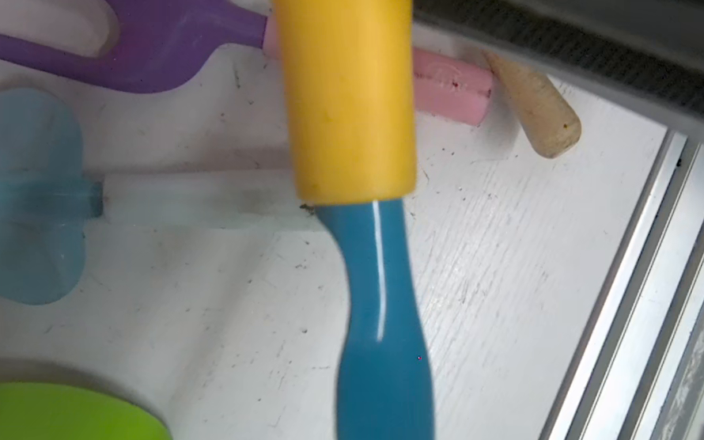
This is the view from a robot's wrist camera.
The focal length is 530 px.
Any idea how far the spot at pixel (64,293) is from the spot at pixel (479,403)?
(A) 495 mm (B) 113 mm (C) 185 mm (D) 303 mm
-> C
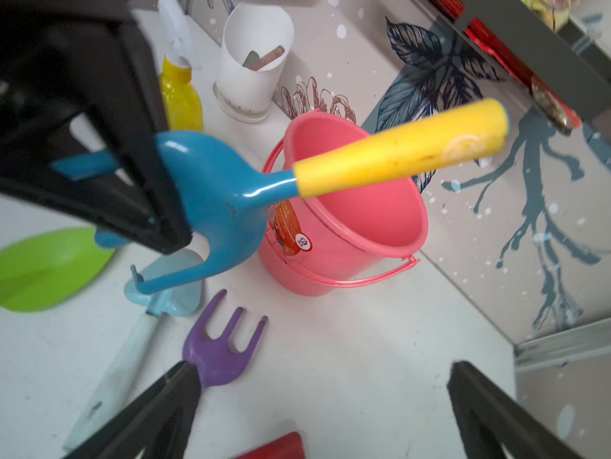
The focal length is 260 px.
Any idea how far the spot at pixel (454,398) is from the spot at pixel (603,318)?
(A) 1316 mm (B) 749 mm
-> B
